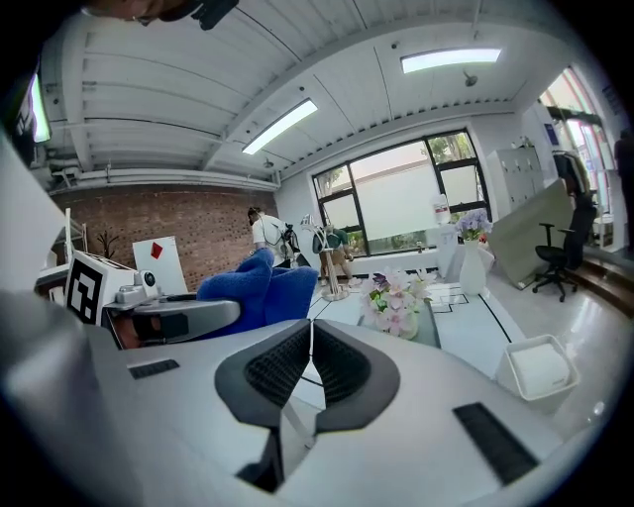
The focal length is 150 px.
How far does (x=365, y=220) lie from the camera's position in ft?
10.362

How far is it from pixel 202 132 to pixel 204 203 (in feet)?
4.249

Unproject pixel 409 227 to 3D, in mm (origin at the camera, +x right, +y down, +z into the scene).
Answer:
(1901, -449, 2726)

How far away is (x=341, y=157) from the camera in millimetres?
2868

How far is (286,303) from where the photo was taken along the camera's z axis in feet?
0.485

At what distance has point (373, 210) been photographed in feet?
9.931

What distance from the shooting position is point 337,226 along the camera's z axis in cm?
350.7

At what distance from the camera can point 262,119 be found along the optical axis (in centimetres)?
169.4

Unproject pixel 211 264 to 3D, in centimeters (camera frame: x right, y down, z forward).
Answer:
(-188.6, 28.2, 239.0)

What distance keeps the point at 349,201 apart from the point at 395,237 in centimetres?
128.3

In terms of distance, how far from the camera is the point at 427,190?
7.897 feet

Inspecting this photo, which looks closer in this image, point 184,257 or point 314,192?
point 184,257

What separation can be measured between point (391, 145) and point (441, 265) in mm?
2506

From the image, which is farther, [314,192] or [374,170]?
[314,192]

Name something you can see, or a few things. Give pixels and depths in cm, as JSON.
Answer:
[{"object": "flower pot", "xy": [395, 298], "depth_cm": 30.9}, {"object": "blue cloth", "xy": [256, 290], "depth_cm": 13.8}]

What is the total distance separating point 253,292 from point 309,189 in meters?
3.564

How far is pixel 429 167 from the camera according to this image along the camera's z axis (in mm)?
2288

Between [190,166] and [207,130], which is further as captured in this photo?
[190,166]
